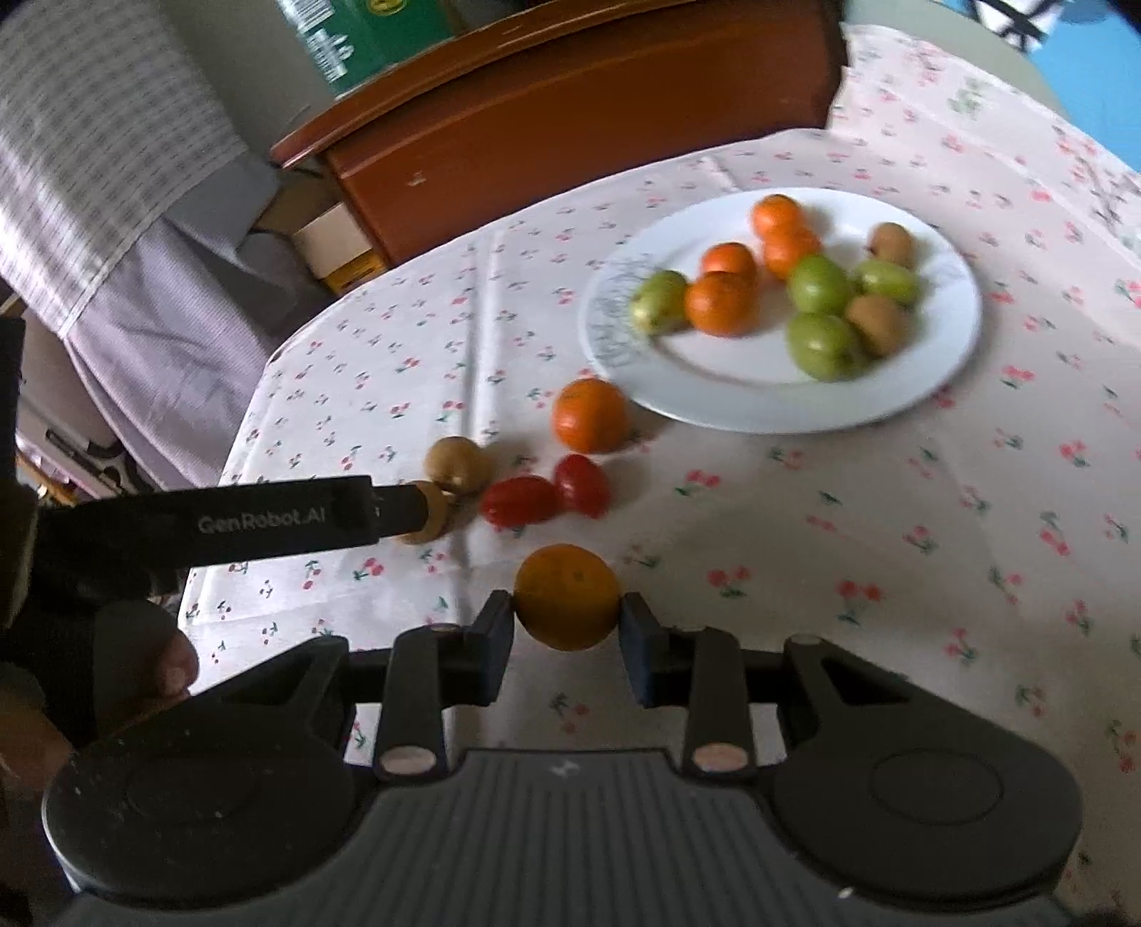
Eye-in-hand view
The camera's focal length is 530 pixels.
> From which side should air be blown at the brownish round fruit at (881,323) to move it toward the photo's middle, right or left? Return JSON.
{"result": "right"}
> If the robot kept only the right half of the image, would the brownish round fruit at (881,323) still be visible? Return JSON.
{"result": "yes"}
